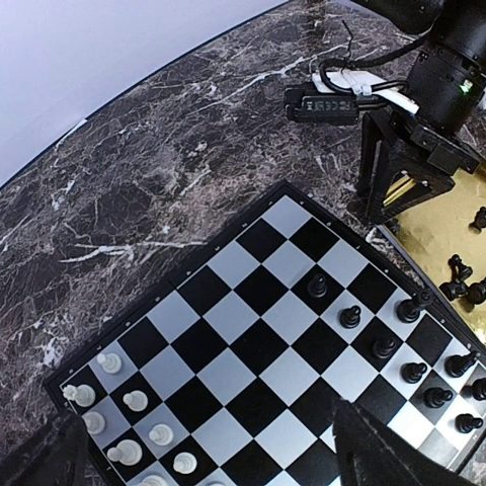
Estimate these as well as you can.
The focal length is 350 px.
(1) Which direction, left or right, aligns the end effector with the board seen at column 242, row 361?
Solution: right
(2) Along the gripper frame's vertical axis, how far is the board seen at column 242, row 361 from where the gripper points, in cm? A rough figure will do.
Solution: down by 9
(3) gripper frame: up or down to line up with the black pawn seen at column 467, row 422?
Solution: down
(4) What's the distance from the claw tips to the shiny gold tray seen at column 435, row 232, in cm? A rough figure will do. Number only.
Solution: 29
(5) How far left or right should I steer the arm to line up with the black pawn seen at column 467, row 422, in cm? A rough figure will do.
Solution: right by 19
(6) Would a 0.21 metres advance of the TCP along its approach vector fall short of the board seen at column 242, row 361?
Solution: Nope
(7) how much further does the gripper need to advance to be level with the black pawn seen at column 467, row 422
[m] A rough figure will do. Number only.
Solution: 0.05
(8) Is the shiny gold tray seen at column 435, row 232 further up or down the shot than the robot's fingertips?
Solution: Up
